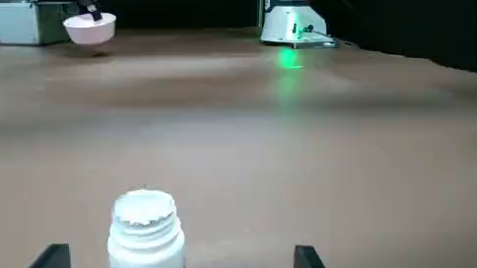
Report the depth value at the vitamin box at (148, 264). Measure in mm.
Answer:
152mm
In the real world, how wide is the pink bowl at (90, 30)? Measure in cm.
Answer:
7.0cm
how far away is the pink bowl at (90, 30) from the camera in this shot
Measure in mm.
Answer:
848mm
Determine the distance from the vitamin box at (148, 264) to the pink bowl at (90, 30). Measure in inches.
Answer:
30.8in
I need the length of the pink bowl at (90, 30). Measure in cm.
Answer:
10.6cm
